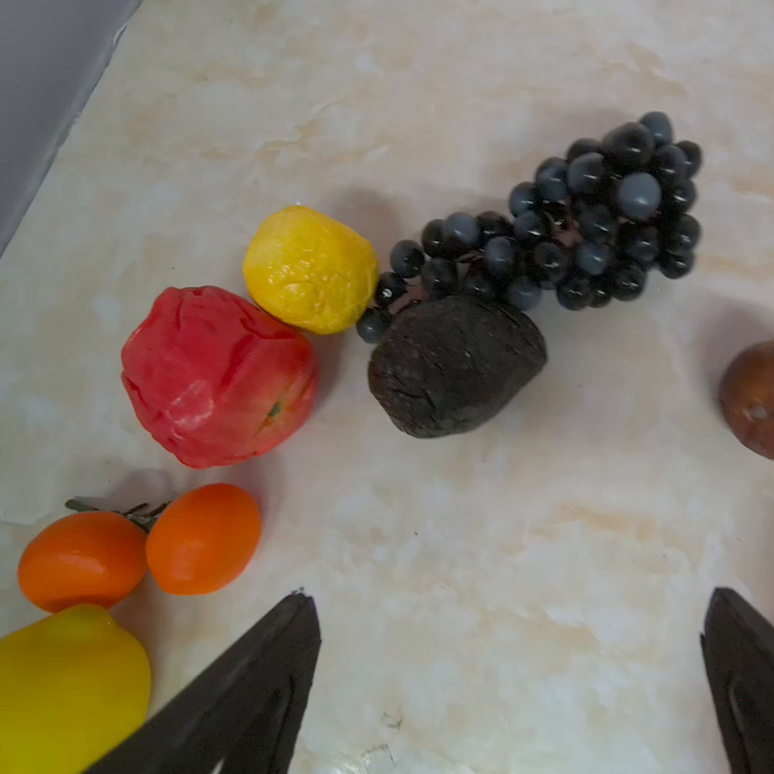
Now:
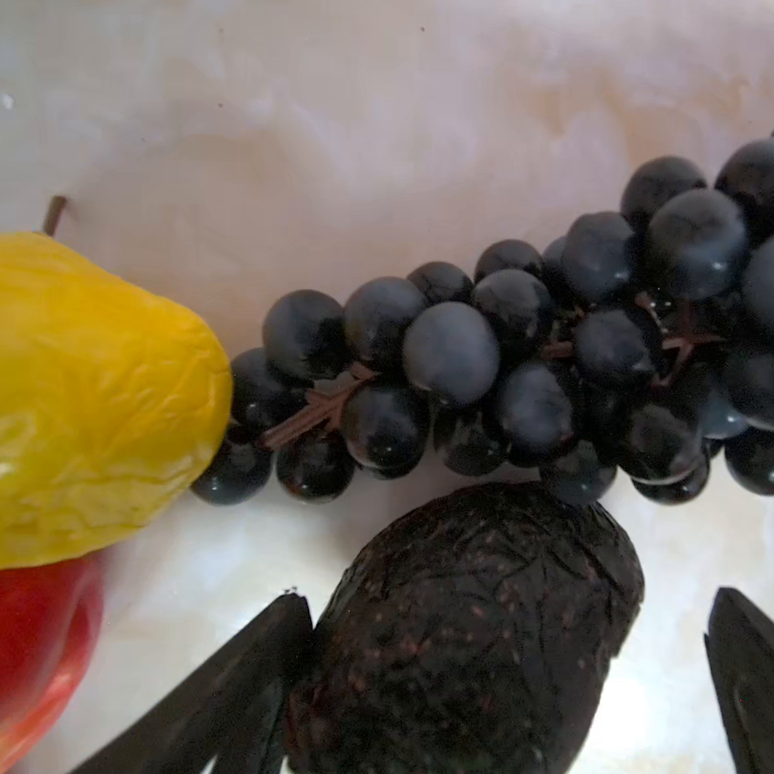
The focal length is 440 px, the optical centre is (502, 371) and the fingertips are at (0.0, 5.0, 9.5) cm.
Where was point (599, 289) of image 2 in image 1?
[521, 207]
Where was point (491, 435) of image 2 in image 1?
[484, 277]
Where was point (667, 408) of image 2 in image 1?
[554, 245]
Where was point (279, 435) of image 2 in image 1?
[395, 306]
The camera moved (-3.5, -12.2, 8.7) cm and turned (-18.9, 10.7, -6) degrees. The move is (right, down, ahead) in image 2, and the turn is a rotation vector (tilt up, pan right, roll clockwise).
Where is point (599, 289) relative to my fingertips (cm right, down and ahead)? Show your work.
Same point in image 1: (521, 207)
Lens distortion: small, but non-square pixels can throw off triangulation
Depth ≈ 8.8 cm
Right of the camera = (x - centre x) · depth / focal length = (599 - 502) · 8.8 / 440 = 1.9 cm
Down from the camera = (y - centre y) · depth / focal length = (289 - 371) · 8.8 / 440 = -1.6 cm
Offset = (right, down, depth) - fingertips = (1.9, -1.6, 8.8) - (0.0, 5.0, 9.5) = (1.9, -6.6, -0.7) cm
Between the fingers? no
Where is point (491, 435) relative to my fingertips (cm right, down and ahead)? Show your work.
Same point in image 1: (484, 277)
Lens distortion: small
With the camera's turn undone = (484, 277) rotated by (18.9, -10.7, 6) degrees = (411, 95)
Disparity in y = 95 - 435 = -340 px
Pixels from centre = 95 - 371 = -276 px
Depth = (focal length · move down - pixels from centre · move ahead) / disparity = (440 · (-12.2) - (-276) · 8.7) / (-340) = (-5368 - (-2401.2)) / (-340) = -2966.8 / (-340) = 8.7 cm
Right of the camera = (x - centre x) · depth / focal length = (491 - 502) · 8.7 / 440 = -0.2 cm
Down from the camera = (y - centre y) · depth / focal length = (435 - 371) · 8.7 / 440 = 1.3 cm
Offset = (right, down, depth) - fingertips = (-0.2, 1.3, 8.7) - (0.0, 5.0, 9.5) = (-0.2, -3.7, -0.8) cm
Between the fingers? no
